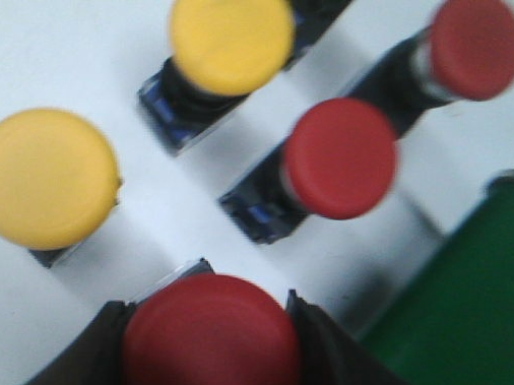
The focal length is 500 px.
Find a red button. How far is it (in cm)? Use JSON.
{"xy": [211, 358], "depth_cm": 10.1}
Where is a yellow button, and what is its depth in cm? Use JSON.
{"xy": [44, 172], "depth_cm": 14.0}
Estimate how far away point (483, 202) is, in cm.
18.1
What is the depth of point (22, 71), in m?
0.217
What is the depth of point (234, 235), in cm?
22.9
